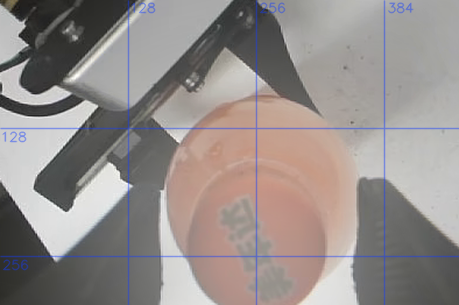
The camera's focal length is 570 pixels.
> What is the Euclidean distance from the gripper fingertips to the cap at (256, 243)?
5 millimeters
